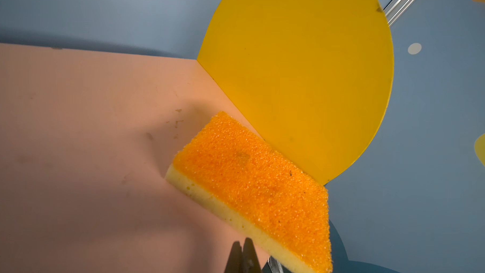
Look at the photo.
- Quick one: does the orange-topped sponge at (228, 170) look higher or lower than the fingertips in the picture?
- Higher.
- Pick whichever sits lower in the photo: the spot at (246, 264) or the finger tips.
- The spot at (246, 264).
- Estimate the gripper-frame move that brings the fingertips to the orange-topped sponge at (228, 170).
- 7 mm to the left, 20 mm up, 39 mm forward.
